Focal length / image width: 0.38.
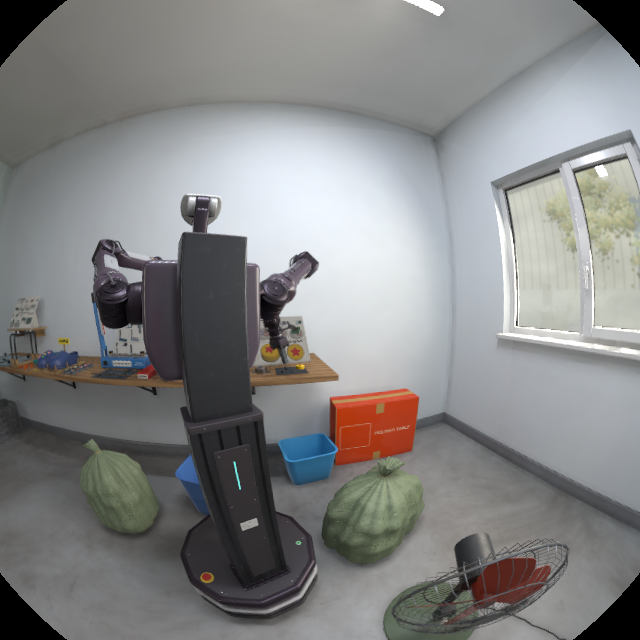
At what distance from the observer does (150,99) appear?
3.538ft

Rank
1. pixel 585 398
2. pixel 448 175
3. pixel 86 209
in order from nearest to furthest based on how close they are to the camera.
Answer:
1. pixel 585 398
2. pixel 86 209
3. pixel 448 175

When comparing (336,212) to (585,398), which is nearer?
(585,398)

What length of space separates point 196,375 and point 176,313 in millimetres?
156

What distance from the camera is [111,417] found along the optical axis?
135.5cm

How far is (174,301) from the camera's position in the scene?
0.465m

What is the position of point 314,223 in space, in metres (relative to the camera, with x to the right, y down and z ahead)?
(-0.039, -0.688, 1.661)

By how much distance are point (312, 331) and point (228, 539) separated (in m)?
1.390

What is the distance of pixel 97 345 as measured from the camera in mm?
1314

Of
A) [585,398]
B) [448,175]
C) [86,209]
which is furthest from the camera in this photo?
[448,175]

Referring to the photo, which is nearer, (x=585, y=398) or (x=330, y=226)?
(x=585, y=398)

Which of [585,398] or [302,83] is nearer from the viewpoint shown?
[585,398]

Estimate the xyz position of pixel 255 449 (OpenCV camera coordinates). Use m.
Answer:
(-0.138, 0.277, 0.465)

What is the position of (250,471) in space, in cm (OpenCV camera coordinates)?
(-15.2, 33.2, 45.4)

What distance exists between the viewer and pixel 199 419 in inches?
16.01

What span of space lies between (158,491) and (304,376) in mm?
1259

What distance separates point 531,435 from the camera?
3.611ft

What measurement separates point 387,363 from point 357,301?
55.0cm

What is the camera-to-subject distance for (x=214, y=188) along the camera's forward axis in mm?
1471

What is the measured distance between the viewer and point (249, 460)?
1.487ft

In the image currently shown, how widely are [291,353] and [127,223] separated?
1.548 m

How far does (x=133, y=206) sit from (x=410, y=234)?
220.3 centimetres

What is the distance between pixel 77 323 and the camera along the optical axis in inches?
49.31
